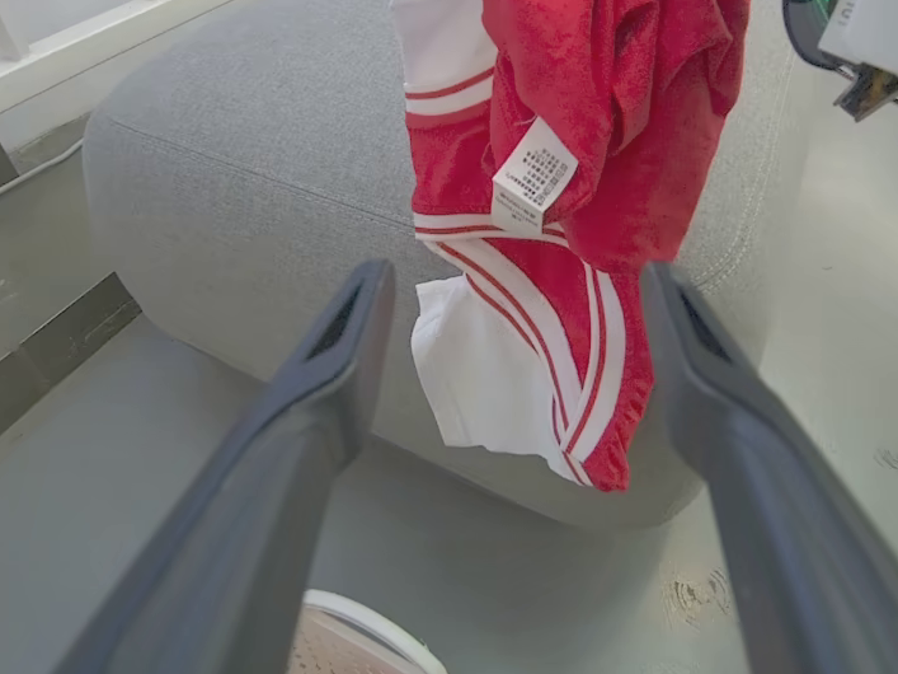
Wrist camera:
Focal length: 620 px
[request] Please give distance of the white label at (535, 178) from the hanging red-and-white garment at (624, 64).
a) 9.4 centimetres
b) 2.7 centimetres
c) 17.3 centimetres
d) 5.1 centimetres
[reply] d)
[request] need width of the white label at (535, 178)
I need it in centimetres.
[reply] 2.3 centimetres
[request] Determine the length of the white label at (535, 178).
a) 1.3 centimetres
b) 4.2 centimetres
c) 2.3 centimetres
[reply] b)
